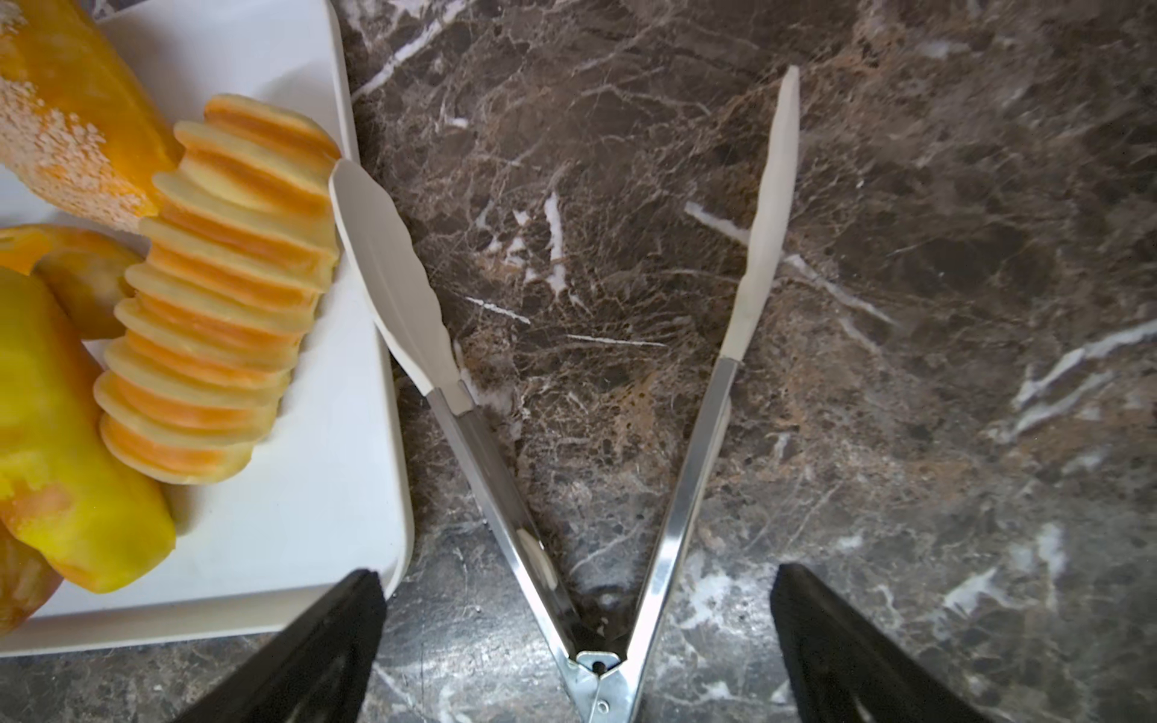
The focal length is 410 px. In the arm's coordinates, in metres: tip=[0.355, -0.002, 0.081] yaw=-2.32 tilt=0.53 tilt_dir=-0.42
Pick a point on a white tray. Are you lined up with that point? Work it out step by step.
White tray: pixel (307, 518)
Where the gripper would land: (606, 496)
Offset right in the picture ≈ -0.135 m
Offset up in the picture ≈ -0.015 m
Picture right, in the arm's axes = (cos(yaw), sin(yaw)) = (cos(-2.32), sin(-2.32)) = (-0.681, -0.732)
Picture up, in the arm's axes = (-sin(yaw), cos(yaw)) = (0.732, -0.681)
Move = offset right · picture right + offset up · picture up = -0.135 · (-0.681, -0.732) + (-0.015) · (0.732, -0.681) = (0.081, 0.109) m
Target = tip + move = (0.355, -0.002) + (0.081, 0.109) = (0.436, 0.107) m
Distance to move = √(0.081² + 0.109²) = 0.136 m
Lined up (within 0.02 m)? 0.136 ≥ 0.02, so no
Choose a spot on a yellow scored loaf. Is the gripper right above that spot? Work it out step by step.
Yellow scored loaf: pixel (231, 282)
Where the gripper would land: (606, 496)
Offset right in the picture ≈ -0.136 m
Offset up in the picture ≈ 0.079 m
Picture right, in the arm's axes = (cos(yaw), sin(yaw)) = (cos(-2.32), sin(-2.32)) = (-0.681, -0.732)
Picture up, in the arm's axes = (-sin(yaw), cos(yaw)) = (0.732, -0.681)
Move = offset right · picture right + offset up · picture up = -0.136 · (-0.681, -0.732) + 0.079 · (0.732, -0.681) = (0.150, 0.046) m
Target = tip + move = (0.355, -0.002) + (0.150, 0.046) = (0.505, 0.044) m
Distance to move = √(0.150² + 0.046²) = 0.157 m
Lined up (within 0.02 m)? 0.157 ≥ 0.02, so no
